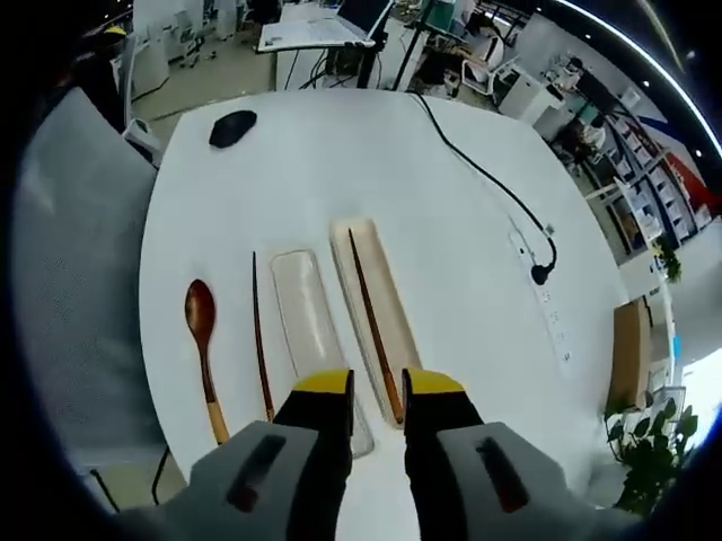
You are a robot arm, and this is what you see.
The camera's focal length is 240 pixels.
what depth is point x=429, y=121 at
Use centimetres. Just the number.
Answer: 47.8
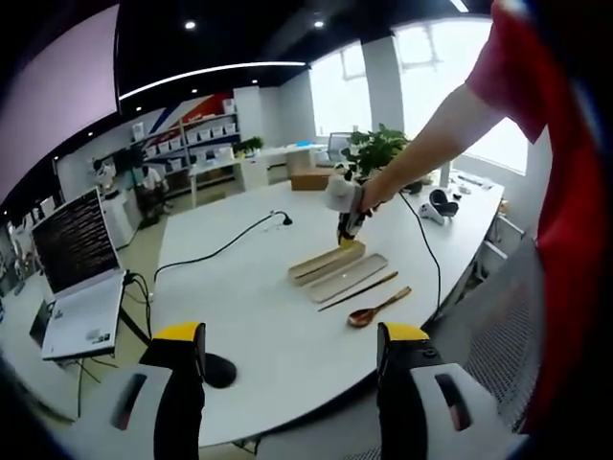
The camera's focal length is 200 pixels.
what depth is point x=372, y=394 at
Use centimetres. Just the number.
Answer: 25.3
